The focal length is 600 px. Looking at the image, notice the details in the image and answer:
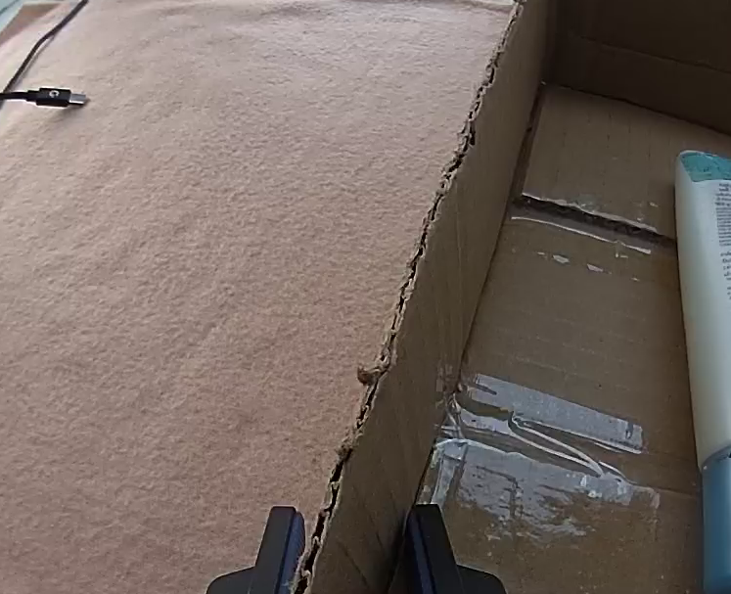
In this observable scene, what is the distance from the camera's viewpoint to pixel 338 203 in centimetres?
19.9

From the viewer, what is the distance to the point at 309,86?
246mm

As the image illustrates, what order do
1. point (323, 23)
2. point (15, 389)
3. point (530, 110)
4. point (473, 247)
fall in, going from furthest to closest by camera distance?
point (323, 23)
point (530, 110)
point (15, 389)
point (473, 247)

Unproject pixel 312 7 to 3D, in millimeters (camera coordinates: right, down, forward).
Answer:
(-27, -157, 297)

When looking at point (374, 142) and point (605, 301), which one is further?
point (374, 142)

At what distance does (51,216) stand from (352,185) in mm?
116

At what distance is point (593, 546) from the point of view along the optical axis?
12.1 cm

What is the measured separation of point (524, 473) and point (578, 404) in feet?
0.080

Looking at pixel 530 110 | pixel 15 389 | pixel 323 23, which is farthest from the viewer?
pixel 323 23

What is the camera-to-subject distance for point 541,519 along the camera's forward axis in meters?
0.126

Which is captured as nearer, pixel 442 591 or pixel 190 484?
pixel 442 591

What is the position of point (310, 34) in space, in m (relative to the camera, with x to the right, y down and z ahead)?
(-0.026, -0.130, 0.277)

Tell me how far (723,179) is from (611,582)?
0.403ft

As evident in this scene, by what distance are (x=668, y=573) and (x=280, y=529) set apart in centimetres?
8.9

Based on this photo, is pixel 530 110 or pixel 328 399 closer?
pixel 328 399

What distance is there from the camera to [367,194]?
201mm

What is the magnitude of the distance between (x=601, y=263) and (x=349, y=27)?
0.591 ft

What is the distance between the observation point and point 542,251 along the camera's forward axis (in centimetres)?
17.5

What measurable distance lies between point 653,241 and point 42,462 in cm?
19.5

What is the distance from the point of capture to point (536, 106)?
0.217m

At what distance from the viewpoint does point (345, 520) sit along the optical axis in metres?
0.078

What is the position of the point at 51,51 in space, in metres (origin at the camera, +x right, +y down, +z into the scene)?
(-0.187, -0.154, 0.308)

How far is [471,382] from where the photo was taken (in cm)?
15.0
